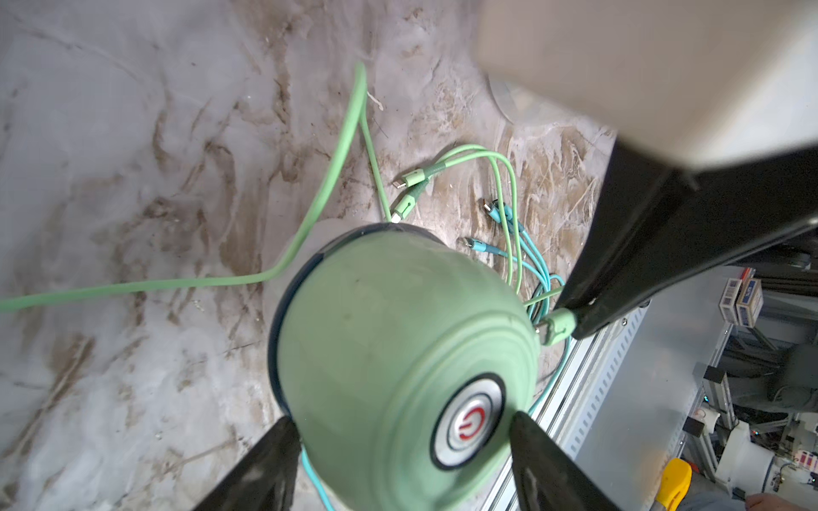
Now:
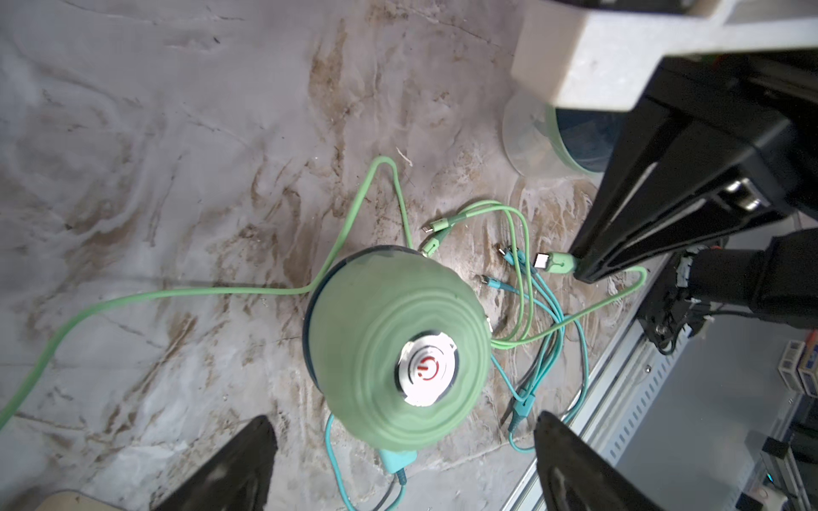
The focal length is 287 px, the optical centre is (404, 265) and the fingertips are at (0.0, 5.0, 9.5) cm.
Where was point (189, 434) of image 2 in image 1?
[112, 491]
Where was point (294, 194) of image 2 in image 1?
[222, 151]
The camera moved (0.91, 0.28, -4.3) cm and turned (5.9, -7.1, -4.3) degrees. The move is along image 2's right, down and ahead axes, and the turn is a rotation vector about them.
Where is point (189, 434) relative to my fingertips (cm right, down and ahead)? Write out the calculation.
Same point in image 1: (112, 491)
Lens distortion: small
With the camera's turn undone = (112, 491) rotated by (-5.9, 7.1, 4.3) degrees = (141, 491)
Shift in y = 491 − 434 = 57 px
Pixels from centre = 491 − 265 = 226 px
Depth = (focal length × move down − pixels from centre × move ahead) ÷ shift = (287 × 0.28 − 226 × (-4.3)) ÷ 57 = (80.36 − (-971.8)) ÷ 57 = 1052.16 ÷ 57 = 18.5 cm
Right of the camera ≈ -13.9 cm
Down from the camera ≈ 10.2 cm
Offset = (right, down, depth) − fingertips = (-13.9, 10.2, 18.5) − (0.0, 5.0, 9.5) = (-13.9, 5.2, 9.0) cm
Between the fingers? no
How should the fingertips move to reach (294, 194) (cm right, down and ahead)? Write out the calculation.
Same point in image 1: (222, 151)
Lens distortion: small
With the camera's turn undone = (222, 151) rotated by (-5.9, 7.1, 4.3) degrees = (281, 179)
Shift in y = 179 − 194 = -15 px
Pixels from centre = 179 − 265 = -86 px
Depth = (focal length × move down − pixels from centre × move ahead) ÷ shift = (287 × 0.28 − (-86) × (-4.3)) ÷ (-15) = (80.36 − 369.8) ÷ (-15) = -289.44 ÷ (-15) = 19.3 cm
Right of the camera ≈ -7.4 cm
Down from the camera ≈ -4.5 cm
Offset = (right, down, depth) − fingertips = (-7.4, -4.5, 19.3) − (0.0, 5.0, 9.5) = (-7.4, -9.5, 9.8) cm
Between the fingers? no
